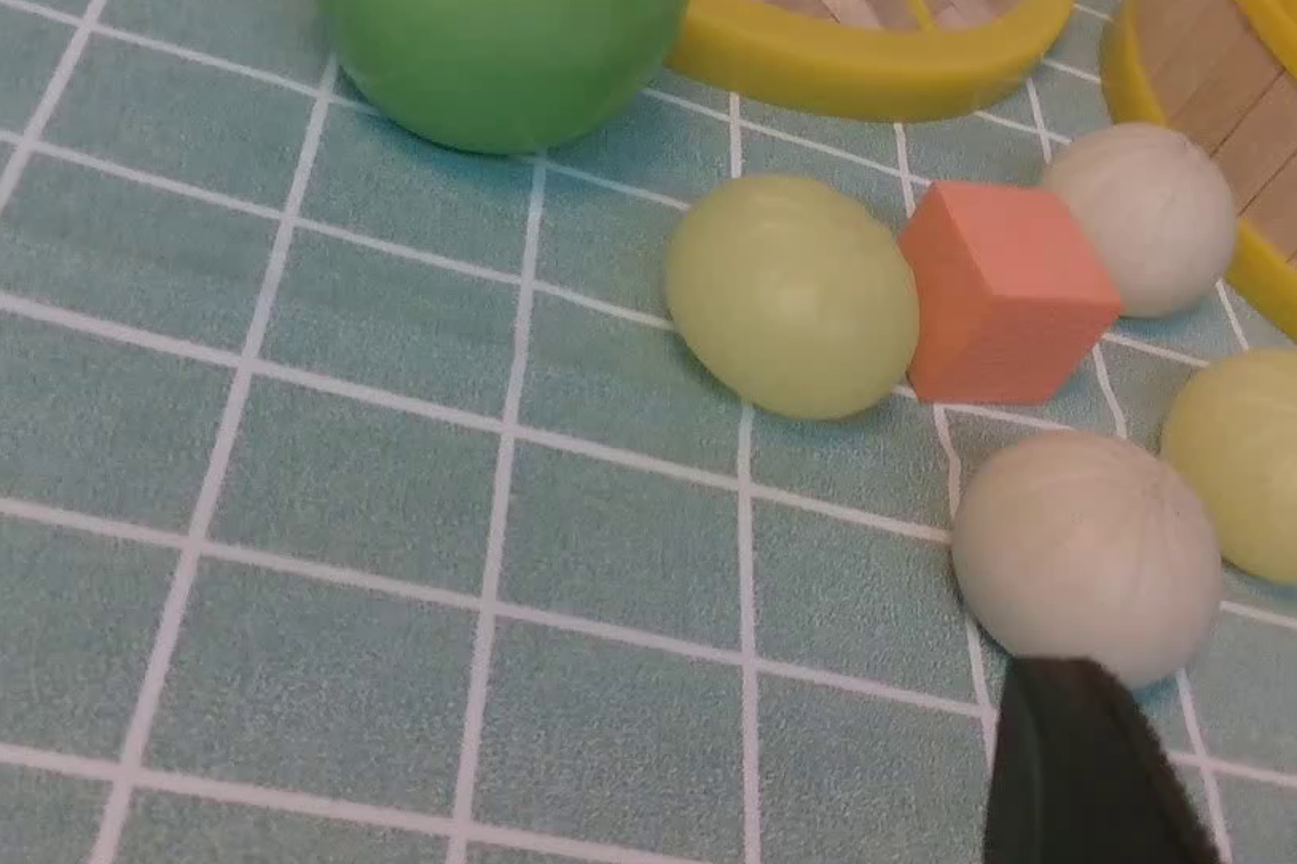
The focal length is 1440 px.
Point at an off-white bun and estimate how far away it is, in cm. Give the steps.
Position in the image: (1082, 553)
Opposite edges: (955, 517), (1222, 587)
Apparent size = sqrt((1222 - 955)^2 + (587 - 517)^2) = 276 px
Actual size ≈ 5.2 cm
Distance = focal length * actual size / apparent size = 1440 * 5.2 / 276 = 27.1 cm
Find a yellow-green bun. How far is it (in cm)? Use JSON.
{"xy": [1293, 464], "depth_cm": 30.5}
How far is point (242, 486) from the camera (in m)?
0.241
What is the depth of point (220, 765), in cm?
21.1
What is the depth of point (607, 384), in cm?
28.7
